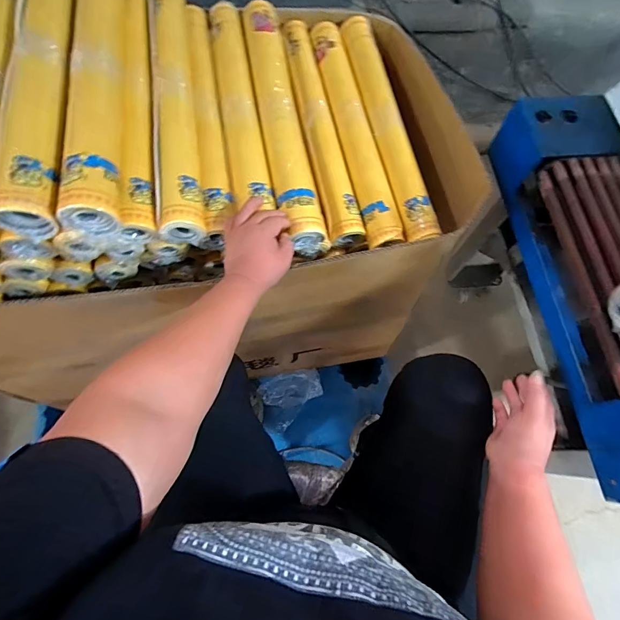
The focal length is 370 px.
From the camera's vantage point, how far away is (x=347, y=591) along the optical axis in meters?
0.231

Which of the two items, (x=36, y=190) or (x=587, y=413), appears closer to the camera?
(x=36, y=190)

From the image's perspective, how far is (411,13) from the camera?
1.197 m

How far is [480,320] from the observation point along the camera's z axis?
1214 millimetres

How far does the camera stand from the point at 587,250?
1.821 ft

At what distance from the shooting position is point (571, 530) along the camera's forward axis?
107.8 cm

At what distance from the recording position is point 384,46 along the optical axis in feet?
2.406

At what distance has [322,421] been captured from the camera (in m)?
1.021

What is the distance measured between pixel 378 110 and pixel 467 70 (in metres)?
0.925

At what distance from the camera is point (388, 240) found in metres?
0.601

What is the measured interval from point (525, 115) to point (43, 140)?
73.3 centimetres

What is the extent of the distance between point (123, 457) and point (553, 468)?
82.4 cm

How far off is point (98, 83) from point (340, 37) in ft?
1.548

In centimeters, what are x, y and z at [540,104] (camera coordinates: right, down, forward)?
(40.5, -35.9, 61.7)

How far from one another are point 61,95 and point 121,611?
1.948 feet

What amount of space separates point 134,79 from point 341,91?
14.21 inches

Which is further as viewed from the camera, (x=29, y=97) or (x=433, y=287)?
(x=433, y=287)

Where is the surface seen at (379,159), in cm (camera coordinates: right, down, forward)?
(12.7, -27.4, 65.6)

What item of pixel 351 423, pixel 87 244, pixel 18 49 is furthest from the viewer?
pixel 351 423

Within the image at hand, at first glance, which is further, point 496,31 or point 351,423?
point 496,31

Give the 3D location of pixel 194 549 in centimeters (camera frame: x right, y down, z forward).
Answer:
(-7.2, 15.0, 23.8)

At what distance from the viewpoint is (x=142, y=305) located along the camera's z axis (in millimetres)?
547

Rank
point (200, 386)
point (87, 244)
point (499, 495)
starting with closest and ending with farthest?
1. point (200, 386)
2. point (499, 495)
3. point (87, 244)
